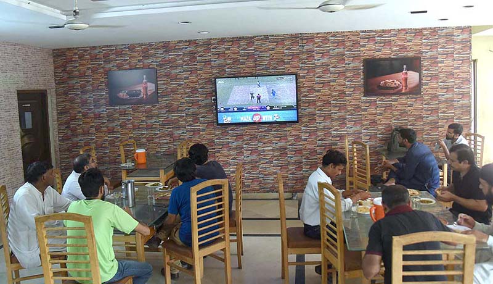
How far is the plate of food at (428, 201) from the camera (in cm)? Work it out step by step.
Opposite edges: (419, 201), (436, 201)
True size ≈ 13.2 cm
Size in the image = 436 - 419 = 17 px
Focal length ≈ 440 px
Depth = focal length × true size / size in the image = 440 × 13.2 / 17 = 341.6 cm
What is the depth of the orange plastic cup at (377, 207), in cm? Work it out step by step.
Opposite edges: (374, 198), (378, 220)
True size ≈ 15.0 cm
Size in the image = √((378 - 374)² + (220 - 198)²) = 22 px
Depth = focal length × true size / size in the image = 440 × 15.0 / 22 = 300.0 cm
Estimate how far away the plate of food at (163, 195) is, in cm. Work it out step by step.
Opposite edges: (154, 196), (170, 194)
True size ≈ 14.8 cm
Size in the image = √((170 - 154)² + (196 - 194)²) = 16 px
Depth = focal length × true size / size in the image = 440 × 14.8 / 16 = 407.0 cm
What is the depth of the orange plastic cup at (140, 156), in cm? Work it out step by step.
Opposite edges: (140, 148), (140, 164)
True size ≈ 20.1 cm
Size in the image = 164 - 148 = 16 px
Depth = focal length × true size / size in the image = 440 × 20.1 / 16 = 552.8 cm
